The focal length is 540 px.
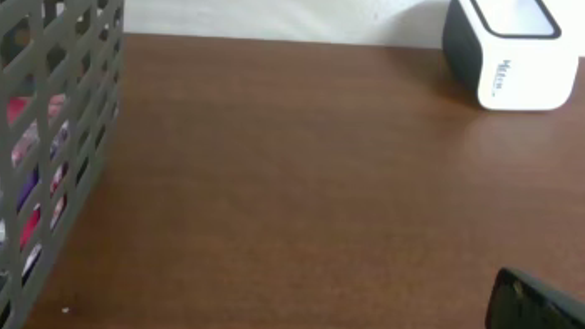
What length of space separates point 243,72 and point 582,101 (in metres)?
0.336

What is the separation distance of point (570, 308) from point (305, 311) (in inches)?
9.43

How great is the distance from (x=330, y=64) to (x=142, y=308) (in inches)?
14.11

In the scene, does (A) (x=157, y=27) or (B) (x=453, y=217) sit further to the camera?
(A) (x=157, y=27)

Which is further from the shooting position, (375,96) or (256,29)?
(256,29)

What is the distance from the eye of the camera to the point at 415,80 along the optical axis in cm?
56.6

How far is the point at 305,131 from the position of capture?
1.535ft

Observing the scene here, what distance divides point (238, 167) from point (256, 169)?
0.014 metres

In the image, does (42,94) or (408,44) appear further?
(408,44)

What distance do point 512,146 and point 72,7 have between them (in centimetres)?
38.1

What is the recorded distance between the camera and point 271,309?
313 mm

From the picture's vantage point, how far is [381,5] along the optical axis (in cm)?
61.2

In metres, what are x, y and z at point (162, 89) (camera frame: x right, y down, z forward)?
(-0.123, -0.071, 0.503)

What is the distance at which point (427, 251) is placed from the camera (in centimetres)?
36.7

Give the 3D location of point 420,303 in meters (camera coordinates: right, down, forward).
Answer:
(0.072, 0.079, 0.331)

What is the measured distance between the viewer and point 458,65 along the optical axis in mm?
569

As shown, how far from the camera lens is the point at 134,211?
1.190 feet

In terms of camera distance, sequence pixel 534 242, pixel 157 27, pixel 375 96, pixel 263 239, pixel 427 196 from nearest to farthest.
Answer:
1. pixel 263 239
2. pixel 534 242
3. pixel 427 196
4. pixel 375 96
5. pixel 157 27

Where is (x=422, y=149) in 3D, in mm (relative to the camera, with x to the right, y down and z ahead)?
(105, -13, 465)

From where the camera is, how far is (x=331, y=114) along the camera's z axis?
0.496 m

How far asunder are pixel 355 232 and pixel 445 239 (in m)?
0.059

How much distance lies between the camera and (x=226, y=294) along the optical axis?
0.317 meters

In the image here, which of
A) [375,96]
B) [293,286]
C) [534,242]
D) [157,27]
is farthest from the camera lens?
[157,27]
